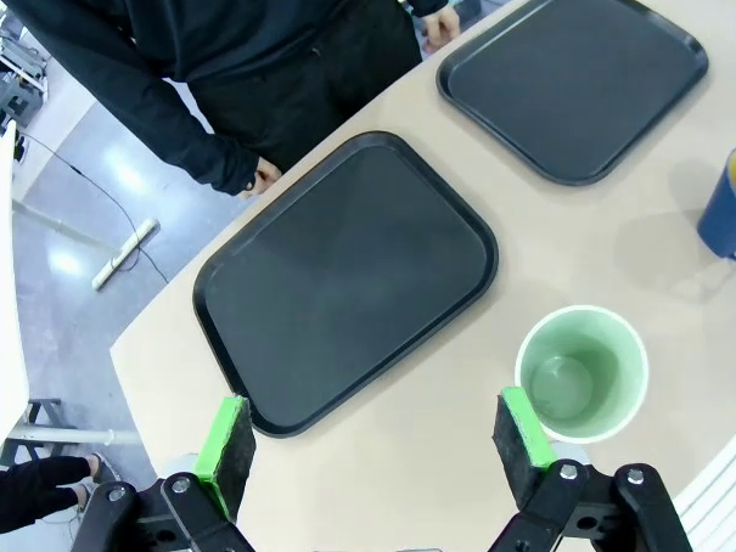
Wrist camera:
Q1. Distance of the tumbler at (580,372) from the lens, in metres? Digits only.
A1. 0.386

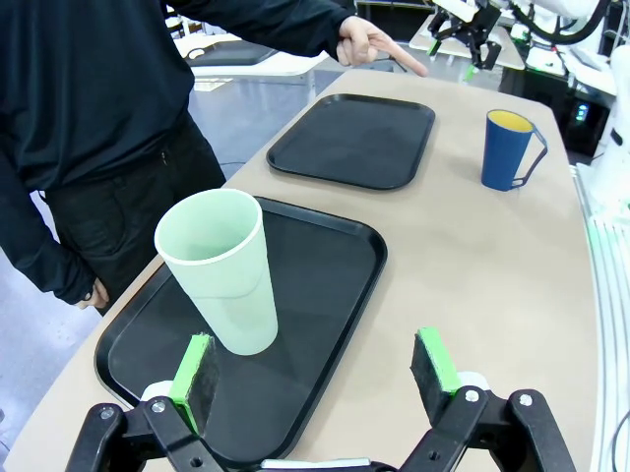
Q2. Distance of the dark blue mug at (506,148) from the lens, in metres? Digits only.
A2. 0.470

